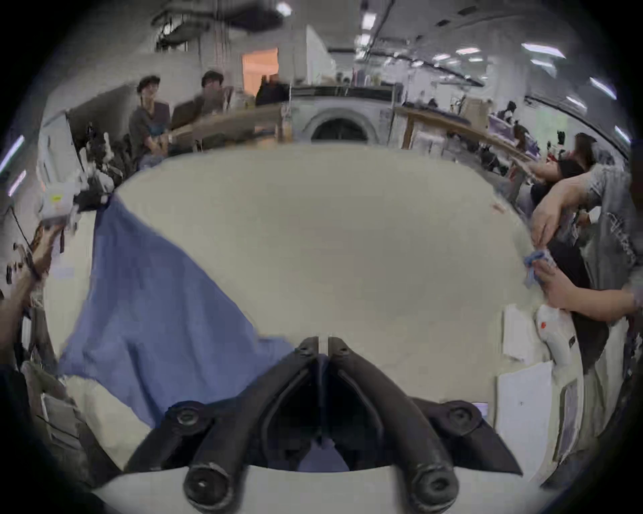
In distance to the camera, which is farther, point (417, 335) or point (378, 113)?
point (378, 113)

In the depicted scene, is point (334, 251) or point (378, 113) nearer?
point (334, 251)

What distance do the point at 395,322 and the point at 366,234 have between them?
0.515ft

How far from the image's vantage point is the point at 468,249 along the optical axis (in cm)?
28.7

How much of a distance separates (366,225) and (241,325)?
10.08 inches

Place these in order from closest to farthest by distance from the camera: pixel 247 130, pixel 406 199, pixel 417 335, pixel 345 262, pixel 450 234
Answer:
pixel 417 335 → pixel 345 262 → pixel 450 234 → pixel 406 199 → pixel 247 130

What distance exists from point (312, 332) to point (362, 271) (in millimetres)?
110

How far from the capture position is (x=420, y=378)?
160 millimetres

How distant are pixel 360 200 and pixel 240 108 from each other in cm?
114.5

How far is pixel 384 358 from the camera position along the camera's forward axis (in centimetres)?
18.1

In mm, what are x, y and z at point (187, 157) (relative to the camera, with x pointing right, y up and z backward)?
(-770, 570, -814)

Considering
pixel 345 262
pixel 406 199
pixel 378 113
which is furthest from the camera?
pixel 378 113

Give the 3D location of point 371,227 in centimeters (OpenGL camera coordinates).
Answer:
(8.9, 5.3, -32.8)

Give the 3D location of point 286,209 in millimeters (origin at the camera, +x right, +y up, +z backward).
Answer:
(-70, 96, -368)

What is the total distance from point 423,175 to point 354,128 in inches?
26.54

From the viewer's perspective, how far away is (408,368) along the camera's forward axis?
0.170m

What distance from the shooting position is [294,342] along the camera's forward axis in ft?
0.643

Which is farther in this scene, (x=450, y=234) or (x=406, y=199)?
(x=406, y=199)

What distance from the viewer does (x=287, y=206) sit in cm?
37.5

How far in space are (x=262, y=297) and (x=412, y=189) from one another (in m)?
0.432

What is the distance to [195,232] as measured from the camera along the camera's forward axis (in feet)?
1.085

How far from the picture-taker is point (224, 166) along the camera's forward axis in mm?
595

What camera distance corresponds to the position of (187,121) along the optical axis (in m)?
0.912
